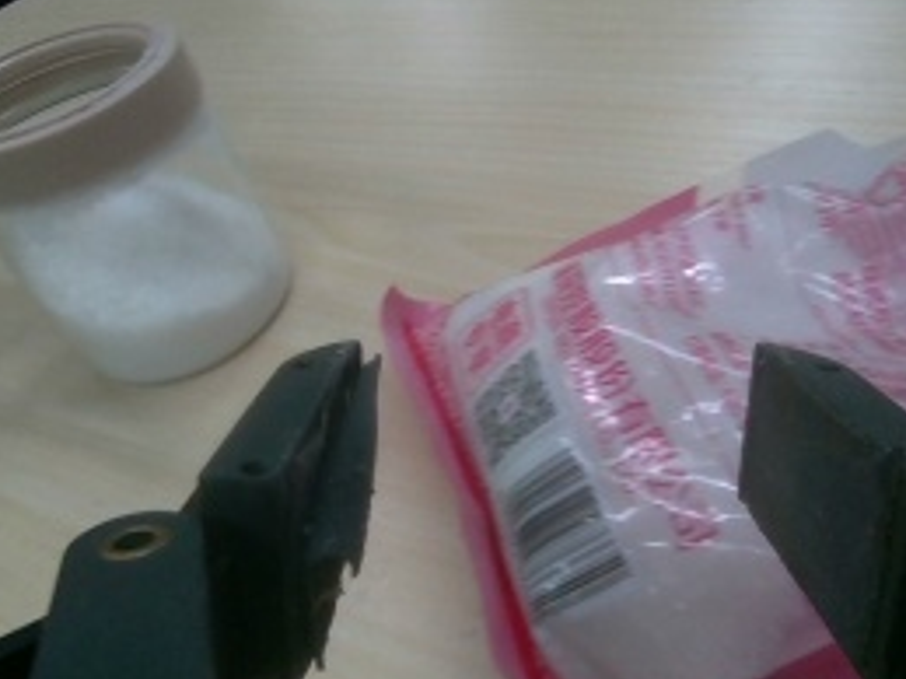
Of the jar and the plastic bag, the one in front from the camera's view is the plastic bag.
For the jar, the width is 7 cm.
The maximum extent of the jar is roughly 11 cm.
